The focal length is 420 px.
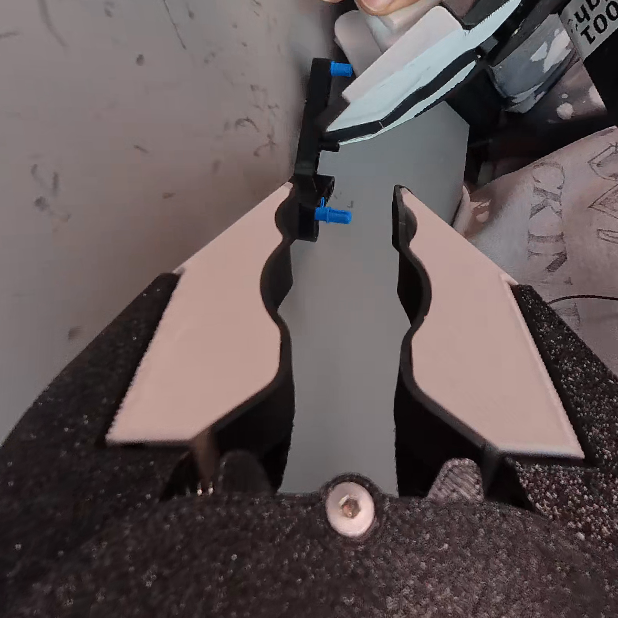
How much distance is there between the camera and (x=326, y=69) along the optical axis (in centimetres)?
16.1

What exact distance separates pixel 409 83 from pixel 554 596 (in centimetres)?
15.6

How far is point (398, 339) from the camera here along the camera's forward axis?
0.805 feet

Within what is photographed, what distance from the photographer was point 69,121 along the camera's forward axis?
10.9 cm

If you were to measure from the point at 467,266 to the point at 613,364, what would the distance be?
0.701 feet

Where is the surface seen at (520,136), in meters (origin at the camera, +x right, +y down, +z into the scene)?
(0.208, -0.170, 0.372)

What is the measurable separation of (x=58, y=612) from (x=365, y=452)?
0.587ft

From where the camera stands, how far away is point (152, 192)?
5.00 inches

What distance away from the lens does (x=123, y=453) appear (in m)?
0.069

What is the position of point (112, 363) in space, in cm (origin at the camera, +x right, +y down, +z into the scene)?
(-3.4, 0.8, 8.1)

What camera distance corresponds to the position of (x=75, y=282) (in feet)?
0.373

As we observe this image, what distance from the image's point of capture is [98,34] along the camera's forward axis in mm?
112

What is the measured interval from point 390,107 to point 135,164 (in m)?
0.098

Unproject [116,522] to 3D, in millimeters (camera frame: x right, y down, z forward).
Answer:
(-24, 26, 62)

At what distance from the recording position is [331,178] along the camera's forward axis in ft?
0.528

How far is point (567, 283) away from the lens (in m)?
0.271

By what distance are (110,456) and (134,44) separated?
0.375 ft
